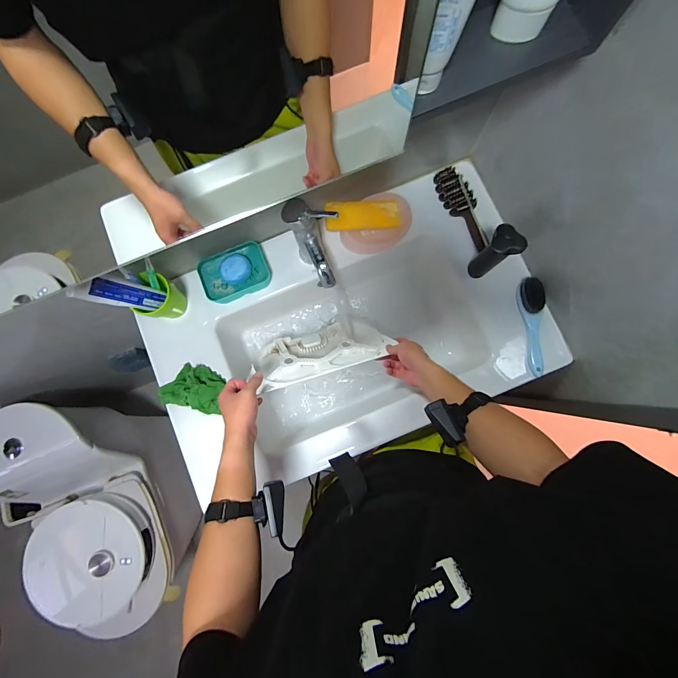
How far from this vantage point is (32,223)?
1.443 metres

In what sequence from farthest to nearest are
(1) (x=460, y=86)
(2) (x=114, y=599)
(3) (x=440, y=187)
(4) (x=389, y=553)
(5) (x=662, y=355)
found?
(2) (x=114, y=599) > (3) (x=440, y=187) > (5) (x=662, y=355) > (1) (x=460, y=86) > (4) (x=389, y=553)

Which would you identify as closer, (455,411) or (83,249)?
(455,411)

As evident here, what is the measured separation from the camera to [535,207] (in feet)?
1.945

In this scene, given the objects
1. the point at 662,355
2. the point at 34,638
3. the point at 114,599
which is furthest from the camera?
the point at 34,638

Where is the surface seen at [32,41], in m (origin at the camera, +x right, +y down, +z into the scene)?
(-0.439, -0.425, 0.477)

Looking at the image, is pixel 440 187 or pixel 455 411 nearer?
pixel 455 411

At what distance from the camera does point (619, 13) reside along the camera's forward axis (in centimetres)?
33.7

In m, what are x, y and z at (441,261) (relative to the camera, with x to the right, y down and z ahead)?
(0.225, -0.170, 0.731)

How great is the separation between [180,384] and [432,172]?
680 millimetres

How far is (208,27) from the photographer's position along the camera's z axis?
514mm

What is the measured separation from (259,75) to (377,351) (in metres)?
0.546

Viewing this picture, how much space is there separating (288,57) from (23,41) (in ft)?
1.242

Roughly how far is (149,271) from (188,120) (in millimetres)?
296

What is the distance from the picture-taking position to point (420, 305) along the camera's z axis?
80.1 centimetres

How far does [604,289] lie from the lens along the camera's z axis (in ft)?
1.755

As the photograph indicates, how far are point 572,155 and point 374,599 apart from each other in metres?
0.606

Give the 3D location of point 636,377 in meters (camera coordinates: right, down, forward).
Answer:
(0.491, 0.063, 0.551)

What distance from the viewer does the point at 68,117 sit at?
0.517 meters

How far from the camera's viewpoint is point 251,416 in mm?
528

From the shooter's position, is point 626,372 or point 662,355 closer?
point 662,355

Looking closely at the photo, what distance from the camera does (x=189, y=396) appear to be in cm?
63.6

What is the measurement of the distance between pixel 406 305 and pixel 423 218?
0.668ft
